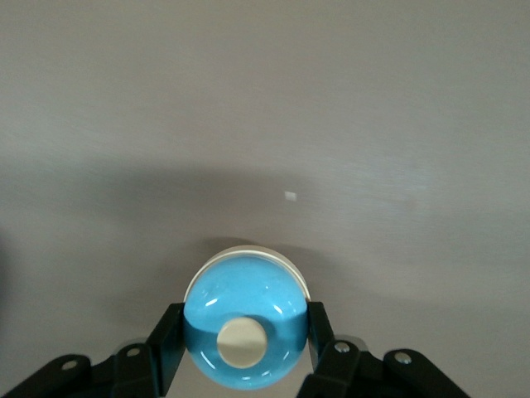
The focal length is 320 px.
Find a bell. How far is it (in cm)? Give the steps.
Position in the image: (245, 319)
Edges: (184, 312), (307, 322)
Apparent size = sqrt((307 - 184)**2 + (322 - 312)**2) = 123 px
Real size ~ 5.2 cm
Depth = focal length * real size / apparent size = 320 * 5.2 / 123 = 13.5 cm
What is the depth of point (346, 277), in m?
0.194
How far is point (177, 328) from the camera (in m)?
0.139
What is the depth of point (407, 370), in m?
0.098
